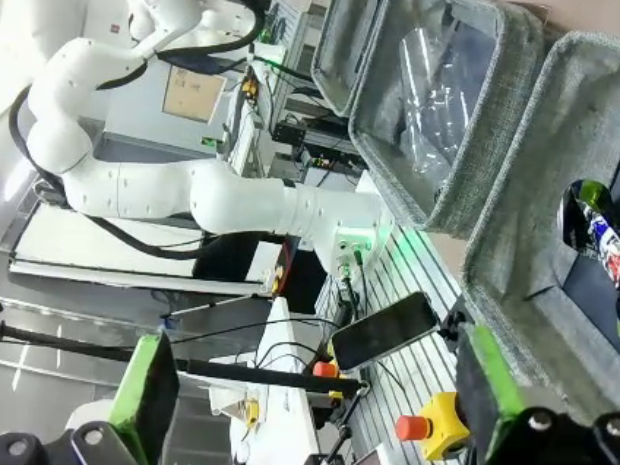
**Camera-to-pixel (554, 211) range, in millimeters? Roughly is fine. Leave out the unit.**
411

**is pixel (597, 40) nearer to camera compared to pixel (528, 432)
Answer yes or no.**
no

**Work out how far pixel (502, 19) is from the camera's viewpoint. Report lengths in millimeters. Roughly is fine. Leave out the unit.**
394

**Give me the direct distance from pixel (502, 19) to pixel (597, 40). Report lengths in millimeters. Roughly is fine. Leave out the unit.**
112

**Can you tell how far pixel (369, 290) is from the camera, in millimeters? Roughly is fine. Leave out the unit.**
1060

